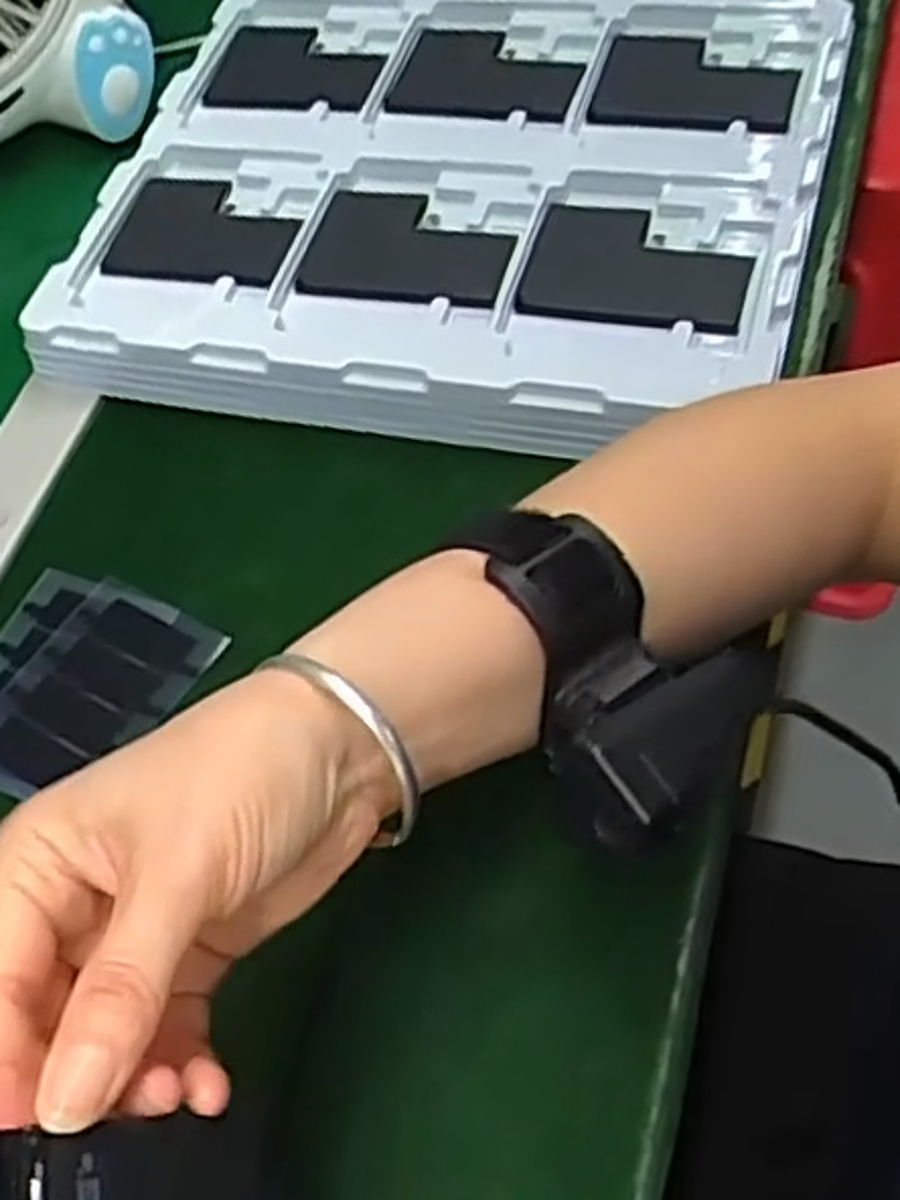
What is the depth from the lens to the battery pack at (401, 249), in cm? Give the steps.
Edges: (310, 242), (510, 256)
True span across the line of sight ≈ 8.8 cm
Span in pixels = √((510 - 310)² + (256 - 242)²) = 200 px
Focal length ≈ 1170 px
Depth = focal length · true span / span in pixels = 1170 · 8.8 / 200 = 51.5 cm
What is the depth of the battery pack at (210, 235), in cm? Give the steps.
Edges: (118, 227), (293, 240)
True span across the line of sight ≈ 8.1 cm
Span in pixels = √((293 - 118)² + (240 - 227)²) = 175 px
Depth = focal length · true span / span in pixels = 1170 · 8.1 / 175 = 54.2 cm
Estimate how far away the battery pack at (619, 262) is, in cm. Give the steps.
Edges: (528, 258), (748, 282)
True span across the line of sight ≈ 9.3 cm
Span in pixels = √((748 - 528)² + (282 - 258)²) = 221 px
Depth = focal length · true span / span in pixels = 1170 · 9.3 / 221 = 49.2 cm
